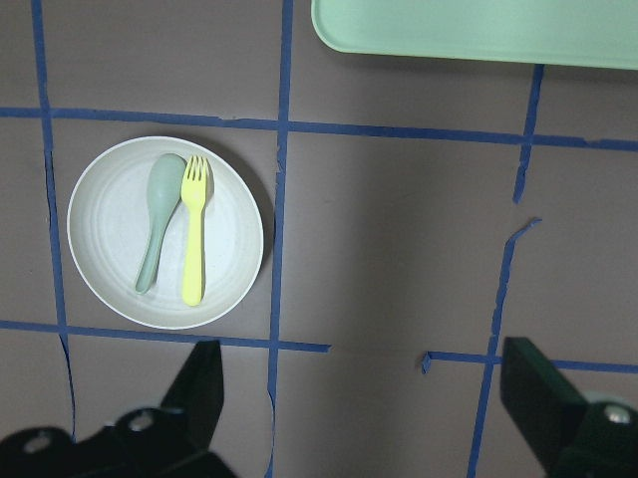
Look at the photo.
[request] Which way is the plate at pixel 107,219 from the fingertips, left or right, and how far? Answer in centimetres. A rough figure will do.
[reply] 25cm to the left or so.
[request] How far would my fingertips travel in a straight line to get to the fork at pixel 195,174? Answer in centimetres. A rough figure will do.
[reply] Approximately 34cm.
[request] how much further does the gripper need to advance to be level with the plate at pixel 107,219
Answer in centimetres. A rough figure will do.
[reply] Close to 32cm.
